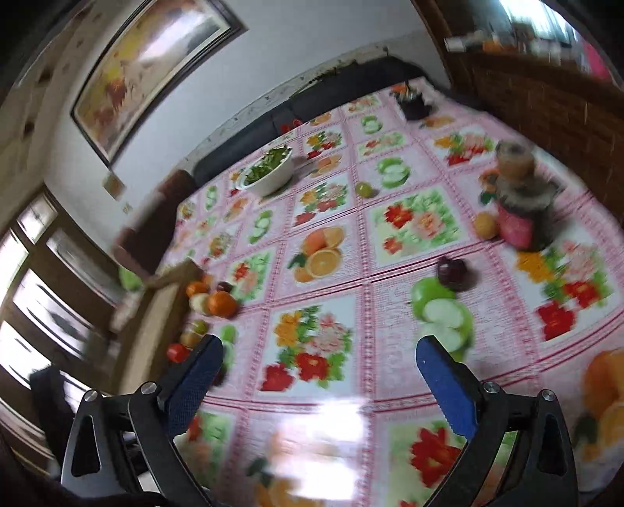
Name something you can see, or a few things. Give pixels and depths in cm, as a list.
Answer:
- dark plum (452,273): 16.9 cm
- pink-labelled jar (517,210): 13.0 cm
- yellow fruit (484,224): 17.3 cm
- green fruit (364,189): 31.6 cm

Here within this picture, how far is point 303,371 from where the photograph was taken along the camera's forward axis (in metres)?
0.199

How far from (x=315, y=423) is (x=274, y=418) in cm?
4.2

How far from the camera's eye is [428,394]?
0.134 meters

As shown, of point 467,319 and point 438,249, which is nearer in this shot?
point 467,319

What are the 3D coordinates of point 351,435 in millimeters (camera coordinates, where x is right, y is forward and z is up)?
(24, 141, -120)

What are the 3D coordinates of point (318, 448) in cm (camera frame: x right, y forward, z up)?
(0.0, 14.3, -13.5)

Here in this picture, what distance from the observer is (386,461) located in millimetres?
115

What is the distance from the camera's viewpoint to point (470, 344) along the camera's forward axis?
14.0 centimetres

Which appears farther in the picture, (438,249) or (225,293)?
(225,293)

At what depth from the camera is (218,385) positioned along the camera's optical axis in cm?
23.6

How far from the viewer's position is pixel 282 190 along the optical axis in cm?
47.4

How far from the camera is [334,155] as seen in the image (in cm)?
47.1

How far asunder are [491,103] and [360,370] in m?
1.350

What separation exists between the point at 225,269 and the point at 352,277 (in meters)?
0.250

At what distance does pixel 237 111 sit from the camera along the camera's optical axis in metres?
1.469

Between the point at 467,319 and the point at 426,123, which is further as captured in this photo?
the point at 426,123

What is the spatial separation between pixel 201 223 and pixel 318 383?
60.6 cm
